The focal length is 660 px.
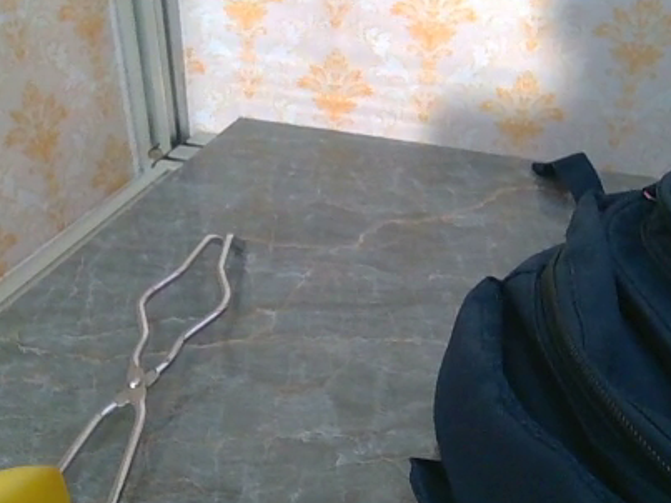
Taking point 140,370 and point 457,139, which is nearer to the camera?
point 140,370

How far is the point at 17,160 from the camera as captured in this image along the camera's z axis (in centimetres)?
42.5

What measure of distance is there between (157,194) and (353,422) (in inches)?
9.28

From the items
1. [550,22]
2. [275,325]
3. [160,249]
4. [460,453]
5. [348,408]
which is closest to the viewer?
[460,453]

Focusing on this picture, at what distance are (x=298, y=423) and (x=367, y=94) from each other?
0.314m

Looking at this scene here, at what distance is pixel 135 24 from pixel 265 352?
31.5cm

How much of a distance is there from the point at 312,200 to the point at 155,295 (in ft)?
0.429

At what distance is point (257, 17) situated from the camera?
0.507 metres

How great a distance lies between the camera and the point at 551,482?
0.164 meters

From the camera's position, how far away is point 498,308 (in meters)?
0.230

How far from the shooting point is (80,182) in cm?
48.8

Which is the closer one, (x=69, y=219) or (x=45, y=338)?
(x=45, y=338)

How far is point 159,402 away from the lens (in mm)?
275

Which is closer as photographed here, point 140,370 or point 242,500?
point 242,500

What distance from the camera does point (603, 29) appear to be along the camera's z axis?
436mm

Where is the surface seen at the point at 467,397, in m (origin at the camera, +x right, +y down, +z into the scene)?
(0.040, 0.044, 0.195)

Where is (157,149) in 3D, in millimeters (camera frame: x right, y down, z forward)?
(-145, -84, 547)

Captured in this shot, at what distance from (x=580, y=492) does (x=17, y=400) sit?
224 millimetres

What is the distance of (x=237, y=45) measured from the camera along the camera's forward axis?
52.3 centimetres

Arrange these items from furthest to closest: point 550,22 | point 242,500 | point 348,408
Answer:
1. point 550,22
2. point 348,408
3. point 242,500

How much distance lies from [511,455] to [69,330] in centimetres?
22.2

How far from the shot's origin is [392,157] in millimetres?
489

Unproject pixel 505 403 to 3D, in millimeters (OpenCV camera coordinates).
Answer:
(49, 43, 184)
